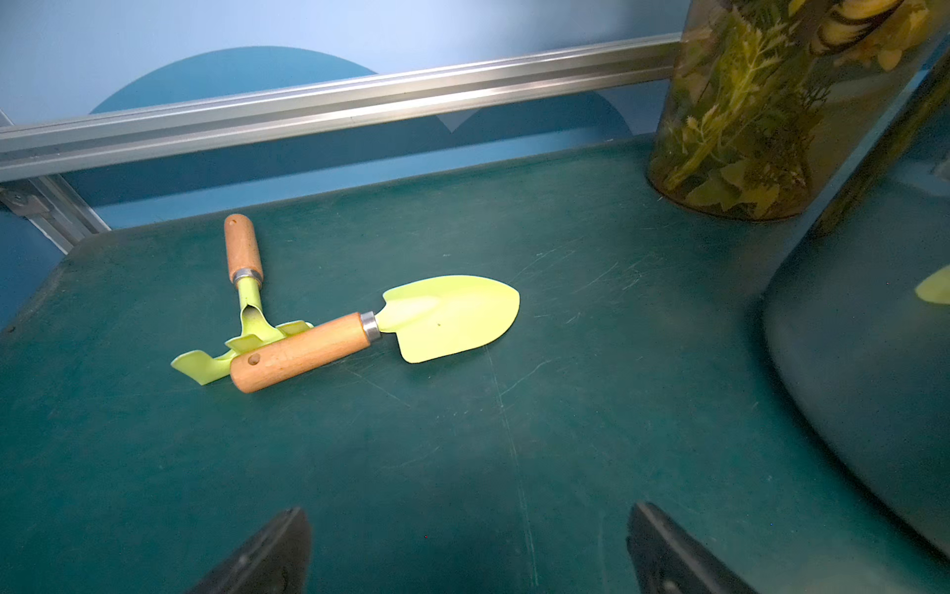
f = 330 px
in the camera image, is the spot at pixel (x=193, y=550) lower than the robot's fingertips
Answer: yes
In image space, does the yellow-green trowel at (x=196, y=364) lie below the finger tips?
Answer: no
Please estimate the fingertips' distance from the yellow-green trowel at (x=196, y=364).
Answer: 19.1 cm
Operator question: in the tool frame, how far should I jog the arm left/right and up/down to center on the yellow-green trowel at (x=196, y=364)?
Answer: left 16.2 cm; down 2.8 cm
